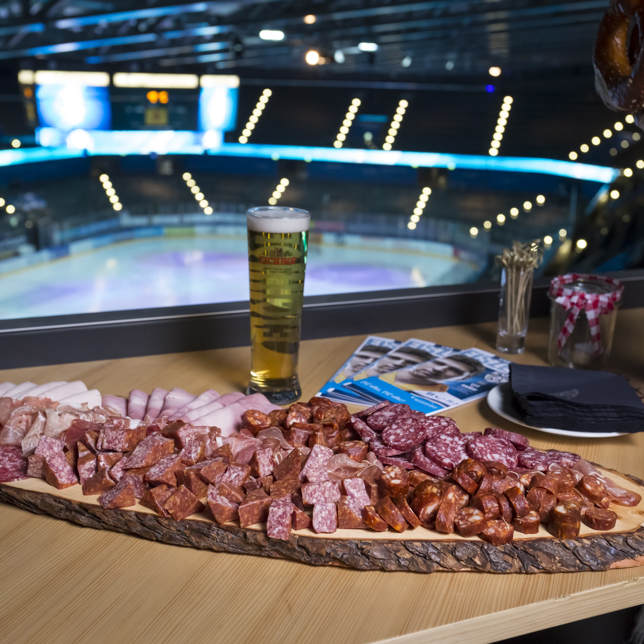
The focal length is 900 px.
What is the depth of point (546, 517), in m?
0.701
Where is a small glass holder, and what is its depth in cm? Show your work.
Position in the image: (582, 320)
Opposite edges: (573, 368), (590, 275)
Size in pixels = √((590 − 573)² + (368 − 275)²) = 95 px
Physical size ≈ 10.7 cm
Distance = focal length × physical size / size in pixels = 900 × 10.7 / 95 = 101.4 cm
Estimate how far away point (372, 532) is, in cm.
68.9
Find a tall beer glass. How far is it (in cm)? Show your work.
Position in the image: (275, 298)
Opposite edges: (275, 403), (277, 208)
Size in pixels = √((277 − 275)² + (403 − 208)²) = 195 px
Physical size ≈ 19.1 cm
Distance = focal length × physical size / size in pixels = 900 × 19.1 / 195 = 88.2 cm
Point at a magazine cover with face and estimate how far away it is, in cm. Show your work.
Position in the image: (439, 381)
Opposite edges: (354, 387), (507, 370)
Size in pixels = √((507 − 354)² + (387 − 370)²) = 154 px
Physical size ≈ 16.9 cm
Distance = focal length × physical size / size in pixels = 900 × 16.9 / 154 = 98.8 cm
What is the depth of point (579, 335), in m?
1.024
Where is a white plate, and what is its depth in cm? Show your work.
Position in the image: (512, 415)
Opposite edges: (487, 398), (623, 435)
Size in pixels = √((623 − 487)² + (435 − 398)²) = 141 px
Physical size ≈ 14.2 cm
Distance = focal length × physical size / size in pixels = 900 × 14.2 / 141 = 90.6 cm
